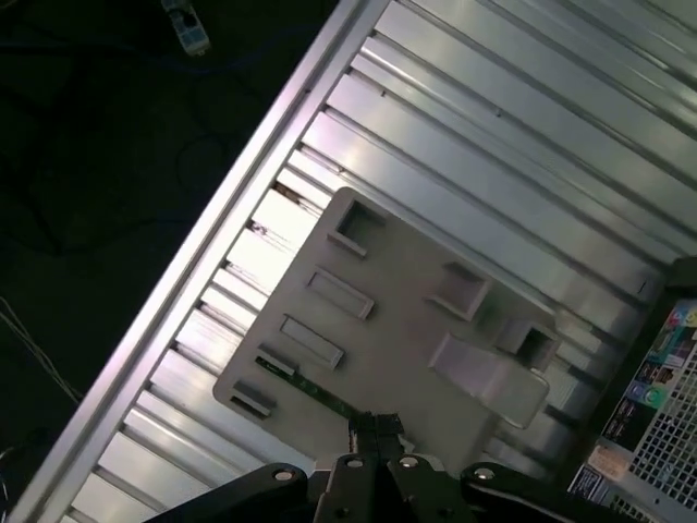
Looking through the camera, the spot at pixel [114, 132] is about 46.2 inches away.
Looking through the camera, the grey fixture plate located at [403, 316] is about 14.1 inches away.
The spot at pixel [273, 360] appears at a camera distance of 13.0 inches.
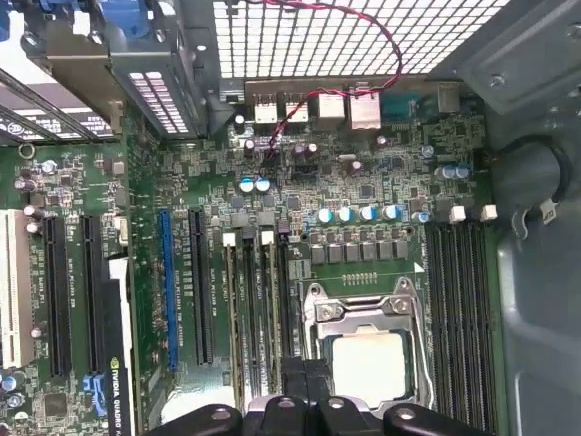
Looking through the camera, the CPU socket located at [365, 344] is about 9.3 inches away.
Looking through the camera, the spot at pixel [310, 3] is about 5.6 inches away.
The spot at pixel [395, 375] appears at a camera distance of 9.3 inches.
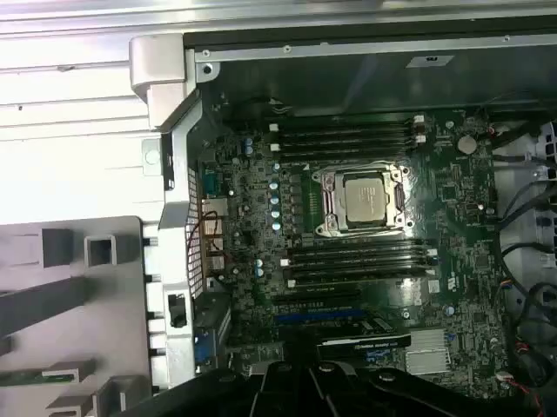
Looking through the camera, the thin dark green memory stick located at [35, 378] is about 13.5 inches away.
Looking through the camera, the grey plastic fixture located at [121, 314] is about 14.3 inches away.
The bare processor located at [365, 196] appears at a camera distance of 13.9 inches.
